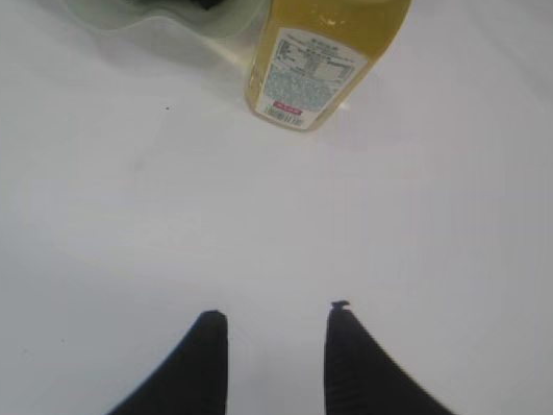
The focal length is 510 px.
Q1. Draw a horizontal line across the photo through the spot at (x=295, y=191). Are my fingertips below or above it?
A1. In the photo, the fingertips are below the spot at (x=295, y=191).

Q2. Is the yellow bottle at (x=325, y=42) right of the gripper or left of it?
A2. Confirmed: right.

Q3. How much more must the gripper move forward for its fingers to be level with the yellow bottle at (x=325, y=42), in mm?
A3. Around 139 mm forward.

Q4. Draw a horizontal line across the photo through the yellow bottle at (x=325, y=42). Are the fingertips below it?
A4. Yes.

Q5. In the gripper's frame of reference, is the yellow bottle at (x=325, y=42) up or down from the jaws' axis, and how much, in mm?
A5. Go 62 mm up.

